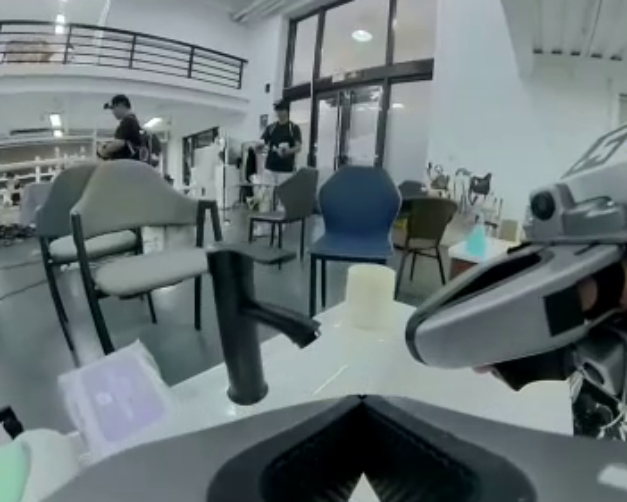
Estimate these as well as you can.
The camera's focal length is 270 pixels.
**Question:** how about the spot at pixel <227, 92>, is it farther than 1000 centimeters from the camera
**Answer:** no

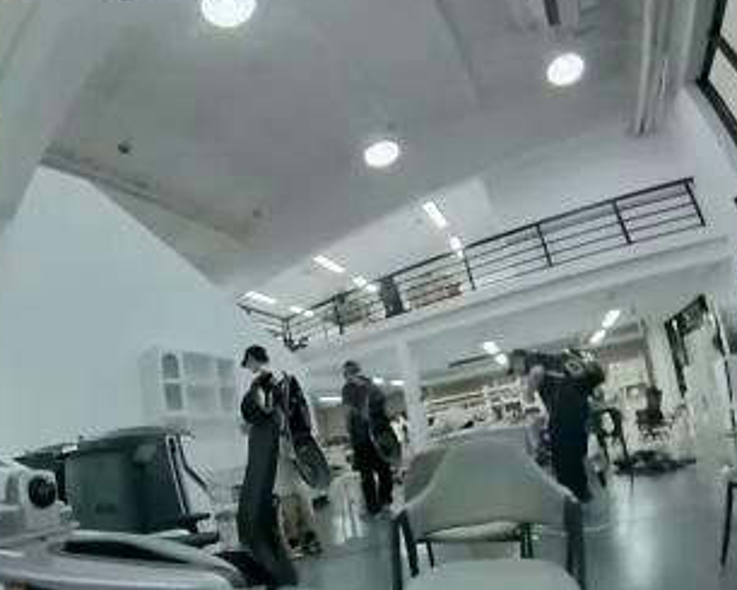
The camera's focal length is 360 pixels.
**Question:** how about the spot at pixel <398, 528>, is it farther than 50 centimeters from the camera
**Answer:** yes

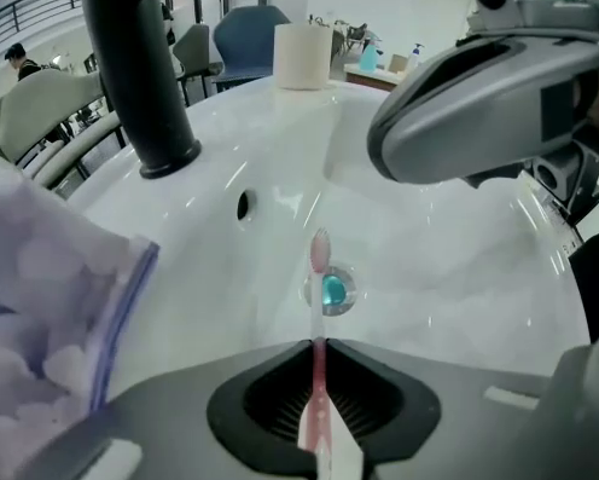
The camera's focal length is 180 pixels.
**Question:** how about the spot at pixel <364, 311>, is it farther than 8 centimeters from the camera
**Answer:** yes

